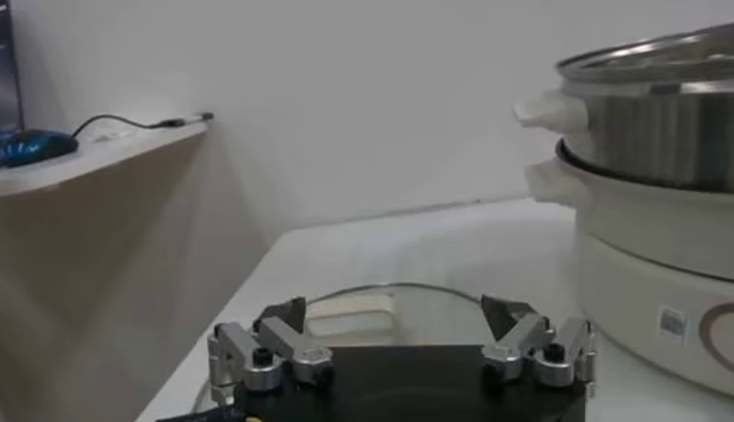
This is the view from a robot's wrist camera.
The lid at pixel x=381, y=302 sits 349 millimeters from the camera.
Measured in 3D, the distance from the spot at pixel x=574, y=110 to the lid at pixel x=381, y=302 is 202 millimeters.
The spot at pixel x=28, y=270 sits 885 millimeters from the camera.
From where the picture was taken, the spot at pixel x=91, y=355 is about 938 millimeters away.
